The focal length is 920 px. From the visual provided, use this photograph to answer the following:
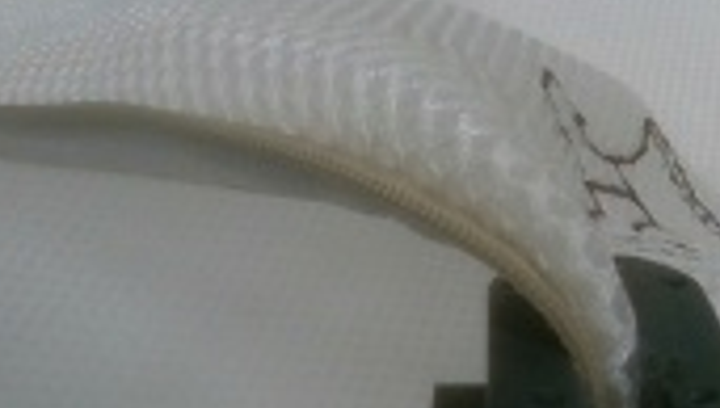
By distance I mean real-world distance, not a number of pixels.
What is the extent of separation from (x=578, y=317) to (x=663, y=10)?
0.238 meters

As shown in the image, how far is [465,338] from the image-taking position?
21.8cm

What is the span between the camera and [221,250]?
231mm

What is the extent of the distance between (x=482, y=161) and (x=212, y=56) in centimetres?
4.4

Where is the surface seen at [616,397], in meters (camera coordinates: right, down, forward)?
(0.024, 0.018, 0.082)

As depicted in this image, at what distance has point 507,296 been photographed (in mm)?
97

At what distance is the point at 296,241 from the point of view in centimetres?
23.3

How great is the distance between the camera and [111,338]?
21.6cm

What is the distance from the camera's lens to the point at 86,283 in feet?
0.737

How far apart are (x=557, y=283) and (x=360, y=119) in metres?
0.030

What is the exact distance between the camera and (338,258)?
0.231 m

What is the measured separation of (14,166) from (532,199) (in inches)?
7.17

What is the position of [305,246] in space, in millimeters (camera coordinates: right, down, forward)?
(-13, 11, 233)

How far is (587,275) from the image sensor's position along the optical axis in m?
0.089

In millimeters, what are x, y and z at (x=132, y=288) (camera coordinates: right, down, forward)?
(-52, 20, 224)

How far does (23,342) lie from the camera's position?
0.707 feet
